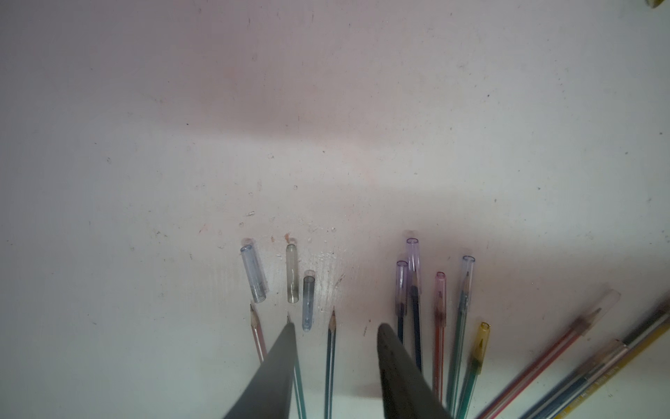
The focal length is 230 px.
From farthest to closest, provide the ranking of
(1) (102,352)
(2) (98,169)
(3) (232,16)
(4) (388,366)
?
(1) (102,352)
(2) (98,169)
(3) (232,16)
(4) (388,366)

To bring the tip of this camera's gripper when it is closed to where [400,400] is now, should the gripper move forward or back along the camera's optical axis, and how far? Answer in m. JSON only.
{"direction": "back", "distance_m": 0.029}

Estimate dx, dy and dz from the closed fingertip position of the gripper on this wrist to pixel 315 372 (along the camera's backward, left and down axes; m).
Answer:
(-0.133, 0.021, 0.102)

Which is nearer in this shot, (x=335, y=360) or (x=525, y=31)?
(x=525, y=31)

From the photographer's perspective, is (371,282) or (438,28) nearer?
(438,28)

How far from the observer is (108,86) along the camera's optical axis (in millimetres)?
172

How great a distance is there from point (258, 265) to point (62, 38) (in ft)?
0.675

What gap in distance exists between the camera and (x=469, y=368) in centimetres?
22.9

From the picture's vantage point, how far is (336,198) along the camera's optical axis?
7.56 inches

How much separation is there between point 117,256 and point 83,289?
0.150 feet

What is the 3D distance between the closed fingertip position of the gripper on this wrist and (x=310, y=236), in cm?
10.9

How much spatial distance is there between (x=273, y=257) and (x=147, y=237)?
0.349 ft

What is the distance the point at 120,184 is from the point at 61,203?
0.052 metres

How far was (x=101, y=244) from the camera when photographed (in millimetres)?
198

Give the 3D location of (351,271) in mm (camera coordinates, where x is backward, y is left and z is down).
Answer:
(-206, -14, 54)

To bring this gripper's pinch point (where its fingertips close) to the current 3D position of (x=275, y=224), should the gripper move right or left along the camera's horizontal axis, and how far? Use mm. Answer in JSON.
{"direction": "left", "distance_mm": 51}

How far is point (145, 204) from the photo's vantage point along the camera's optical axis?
0.191m

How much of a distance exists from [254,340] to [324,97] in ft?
0.693

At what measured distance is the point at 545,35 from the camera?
0.169m

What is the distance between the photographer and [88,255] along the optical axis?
0.200 meters

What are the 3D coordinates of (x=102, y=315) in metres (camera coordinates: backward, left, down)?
(-0.212, 0.213, 0.093)

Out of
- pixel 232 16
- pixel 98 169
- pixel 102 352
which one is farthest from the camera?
pixel 102 352

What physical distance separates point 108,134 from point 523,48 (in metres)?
0.316

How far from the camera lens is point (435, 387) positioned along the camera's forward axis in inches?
9.08

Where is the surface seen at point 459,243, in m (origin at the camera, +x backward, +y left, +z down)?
(-0.202, -0.106, 0.031)

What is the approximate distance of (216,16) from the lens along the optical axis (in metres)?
0.163

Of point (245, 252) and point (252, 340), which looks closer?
point (245, 252)
